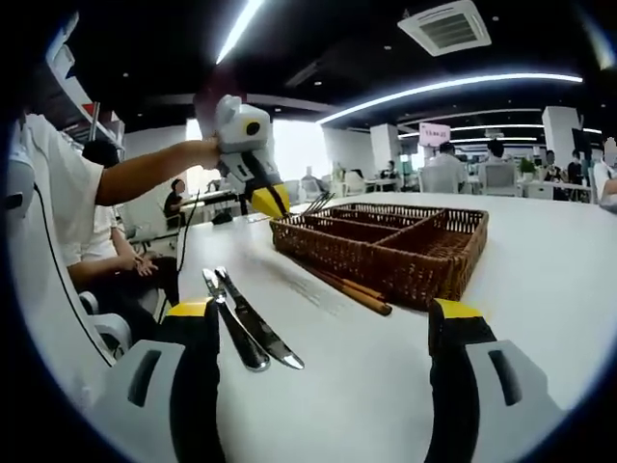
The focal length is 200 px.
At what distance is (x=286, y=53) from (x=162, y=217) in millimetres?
3726

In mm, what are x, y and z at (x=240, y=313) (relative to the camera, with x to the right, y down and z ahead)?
(-80, 100, 175)

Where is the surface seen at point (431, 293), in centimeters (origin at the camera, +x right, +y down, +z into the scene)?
(9.7, 6.9, 14.9)

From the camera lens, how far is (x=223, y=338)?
138 mm

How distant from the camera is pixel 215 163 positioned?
0.987 ft

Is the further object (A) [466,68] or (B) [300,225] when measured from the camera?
(A) [466,68]

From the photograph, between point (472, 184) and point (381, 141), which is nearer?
point (472, 184)

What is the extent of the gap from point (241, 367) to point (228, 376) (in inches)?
0.52

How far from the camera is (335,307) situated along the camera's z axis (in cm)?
18.5

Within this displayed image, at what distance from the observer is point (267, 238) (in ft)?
1.493

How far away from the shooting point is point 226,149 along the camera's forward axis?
270 millimetres

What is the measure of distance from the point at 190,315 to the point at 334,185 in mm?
4107

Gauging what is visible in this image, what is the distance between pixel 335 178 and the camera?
13.709 ft

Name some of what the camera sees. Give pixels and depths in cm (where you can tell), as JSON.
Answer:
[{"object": "fork", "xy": [316, 203]}, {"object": "knives", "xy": [258, 328], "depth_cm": 15.3}]

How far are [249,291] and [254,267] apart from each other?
0.250 feet

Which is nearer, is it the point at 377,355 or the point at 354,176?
the point at 377,355

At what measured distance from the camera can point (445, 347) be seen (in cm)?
6.0

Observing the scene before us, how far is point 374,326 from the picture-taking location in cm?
14.8
